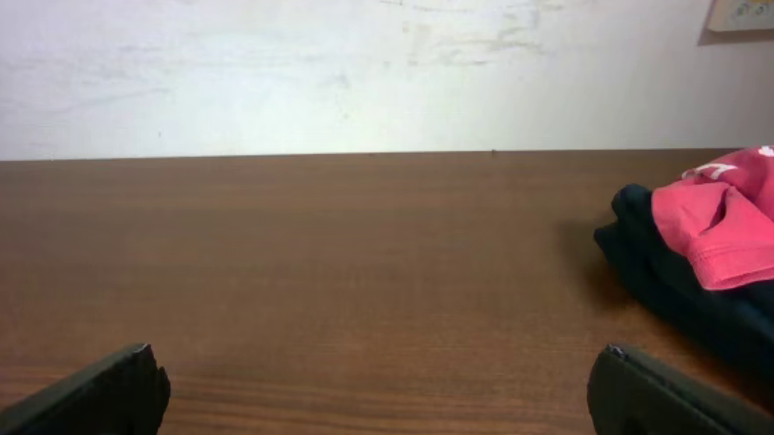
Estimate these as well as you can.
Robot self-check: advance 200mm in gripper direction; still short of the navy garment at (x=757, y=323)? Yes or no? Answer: No
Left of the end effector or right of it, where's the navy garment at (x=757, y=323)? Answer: Right
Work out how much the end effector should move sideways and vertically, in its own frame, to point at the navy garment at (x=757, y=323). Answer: Right 225mm, down 82mm
